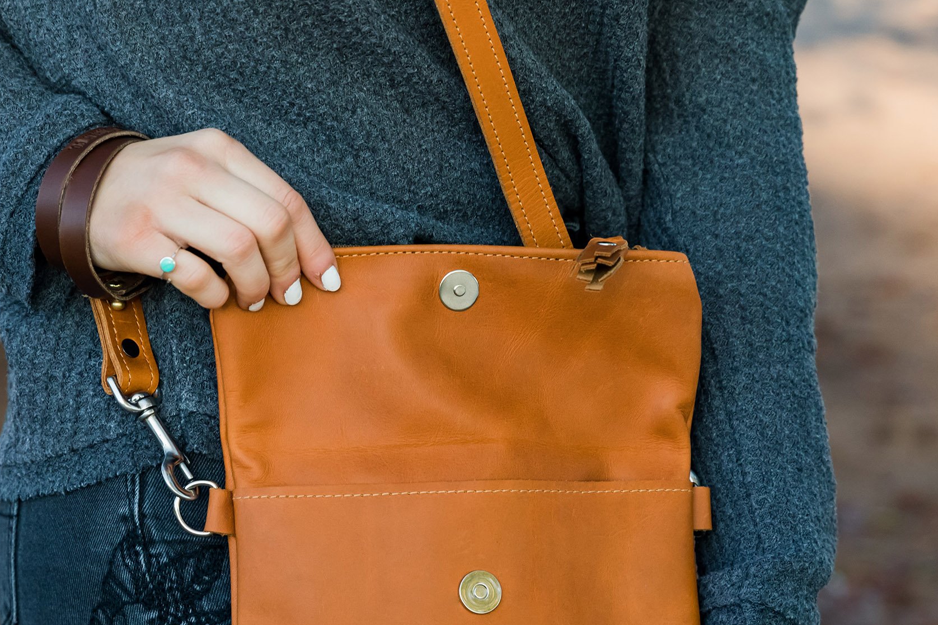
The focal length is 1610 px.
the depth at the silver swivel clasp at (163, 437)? 69 centimetres
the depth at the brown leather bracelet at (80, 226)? 66 centimetres
